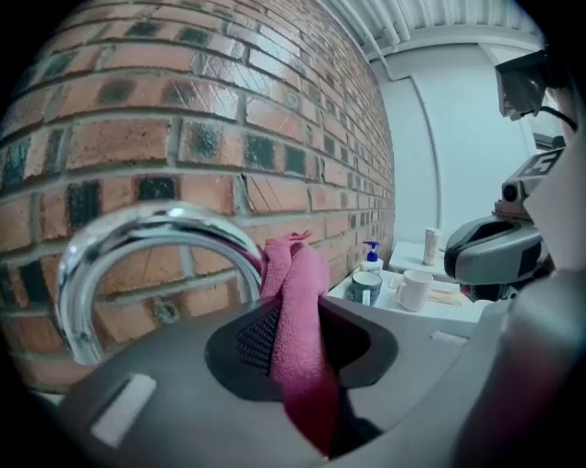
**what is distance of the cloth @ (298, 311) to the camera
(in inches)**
Around 3.2 inches.

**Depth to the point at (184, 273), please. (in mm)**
120 millimeters, roughly.

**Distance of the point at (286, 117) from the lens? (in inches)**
It's 7.4 inches away.

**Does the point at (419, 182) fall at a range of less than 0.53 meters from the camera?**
no

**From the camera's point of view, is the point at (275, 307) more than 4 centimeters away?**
yes

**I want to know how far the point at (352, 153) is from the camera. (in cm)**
I'd say 36.3 centimeters.

